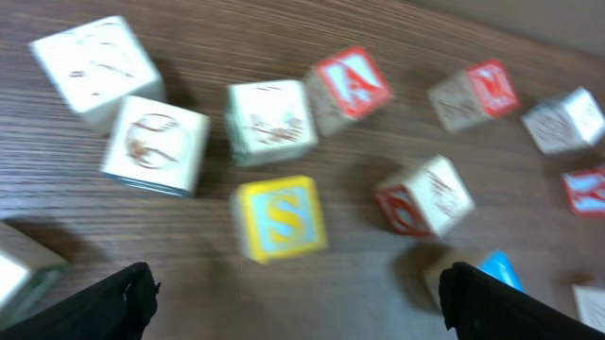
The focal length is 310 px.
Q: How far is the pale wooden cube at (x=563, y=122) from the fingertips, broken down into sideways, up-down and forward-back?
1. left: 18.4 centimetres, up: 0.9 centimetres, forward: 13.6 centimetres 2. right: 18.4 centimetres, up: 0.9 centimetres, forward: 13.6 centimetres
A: 2. right: 18.4 centimetres, up: 0.9 centimetres, forward: 13.6 centimetres
